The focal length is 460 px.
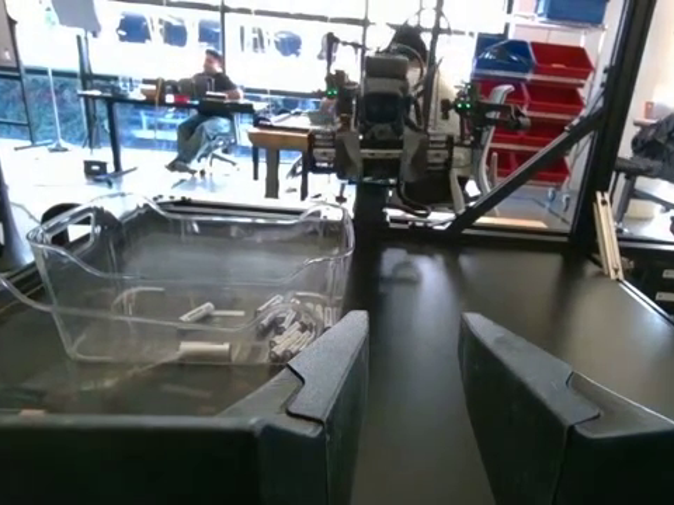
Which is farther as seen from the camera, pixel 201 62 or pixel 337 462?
pixel 201 62

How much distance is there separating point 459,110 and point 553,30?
229.8cm

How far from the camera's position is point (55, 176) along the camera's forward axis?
304.3 centimetres

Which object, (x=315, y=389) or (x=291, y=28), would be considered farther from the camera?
(x=291, y=28)

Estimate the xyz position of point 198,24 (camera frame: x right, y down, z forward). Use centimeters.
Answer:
(-94.0, -155.9, 318.4)

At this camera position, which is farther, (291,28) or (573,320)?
(291,28)

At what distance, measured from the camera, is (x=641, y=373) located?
0.38m

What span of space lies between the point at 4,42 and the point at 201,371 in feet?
13.23

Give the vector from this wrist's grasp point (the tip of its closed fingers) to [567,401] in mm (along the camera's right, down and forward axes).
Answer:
(14, 1, -47)

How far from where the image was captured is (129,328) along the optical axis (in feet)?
1.29

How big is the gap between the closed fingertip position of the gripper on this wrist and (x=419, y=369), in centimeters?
27.5

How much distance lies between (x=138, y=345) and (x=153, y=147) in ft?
11.13

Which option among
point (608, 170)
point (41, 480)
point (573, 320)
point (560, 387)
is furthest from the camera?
point (608, 170)

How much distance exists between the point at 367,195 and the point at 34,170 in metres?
3.19

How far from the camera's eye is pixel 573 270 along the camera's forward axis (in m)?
0.60

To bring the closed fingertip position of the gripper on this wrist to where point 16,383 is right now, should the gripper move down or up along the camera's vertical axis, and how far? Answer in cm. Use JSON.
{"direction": "down", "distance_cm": 7.4}

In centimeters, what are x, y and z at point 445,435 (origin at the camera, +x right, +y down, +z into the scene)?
(7.4, 12.4, 30.1)

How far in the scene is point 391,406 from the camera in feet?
1.07

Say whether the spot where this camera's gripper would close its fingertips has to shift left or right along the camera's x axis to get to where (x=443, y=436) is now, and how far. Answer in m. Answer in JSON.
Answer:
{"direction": "right", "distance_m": 0.053}

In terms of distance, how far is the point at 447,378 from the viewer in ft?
1.19

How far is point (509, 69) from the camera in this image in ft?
7.12

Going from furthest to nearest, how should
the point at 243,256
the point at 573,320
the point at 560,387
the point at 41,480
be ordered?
1. the point at 243,256
2. the point at 573,320
3. the point at 560,387
4. the point at 41,480

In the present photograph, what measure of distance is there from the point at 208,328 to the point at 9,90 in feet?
13.23

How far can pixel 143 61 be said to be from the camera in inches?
130.96

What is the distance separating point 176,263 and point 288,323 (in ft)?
0.60

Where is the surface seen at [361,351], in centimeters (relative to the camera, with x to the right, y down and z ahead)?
(0.5, 1.8, 8.5)

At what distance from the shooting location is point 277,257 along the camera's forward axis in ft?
1.83
